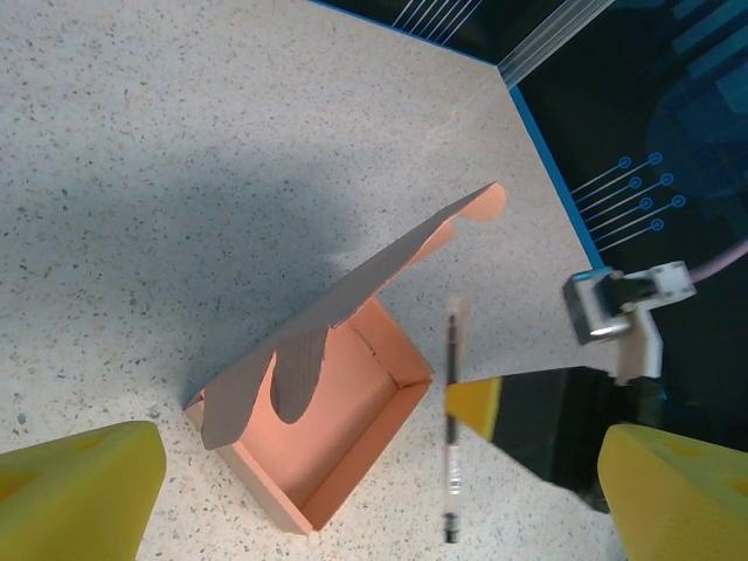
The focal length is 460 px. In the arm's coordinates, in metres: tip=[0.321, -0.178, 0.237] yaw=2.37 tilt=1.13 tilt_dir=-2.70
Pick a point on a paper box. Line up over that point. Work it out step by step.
Paper box: at (305, 449)
Where the gripper would land: (140, 506)
Error right in the image: about 0.097 m
Error up in the image: about 0.042 m
Image right, in the arm's axes = (cos(yaw), sin(yaw)) = (cos(2.37), sin(2.37)) = (-0.717, 0.697)
Image up, in the arm's axes = (-sin(yaw), cos(yaw)) = (-0.697, -0.717)
Move = error right * image right + error up * image up = 0.097 * (-0.717, 0.697) + 0.042 * (-0.697, -0.717) = (-0.099, 0.037) m
Target = tip + move = (0.321, -0.178) + (-0.099, 0.037) = (0.222, -0.141) m
Length of the move = sqrt((-0.099)^2 + 0.037^2) = 0.106 m
Already lined up (within 0.02 m)? 0.106 >= 0.02, so no
